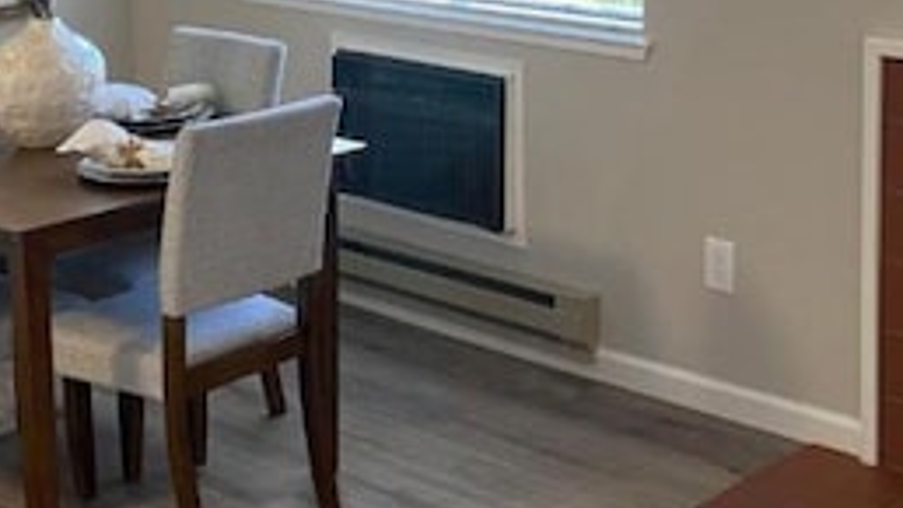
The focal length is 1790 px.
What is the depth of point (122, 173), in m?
3.39
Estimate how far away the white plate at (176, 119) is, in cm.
380.9
